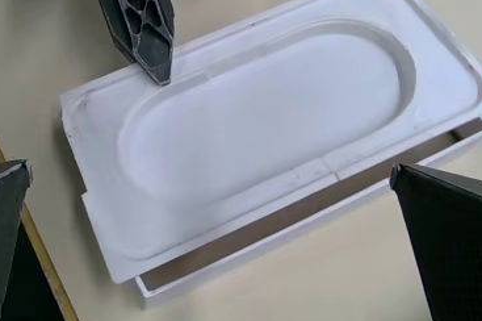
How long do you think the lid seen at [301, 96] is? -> around 0.171 m
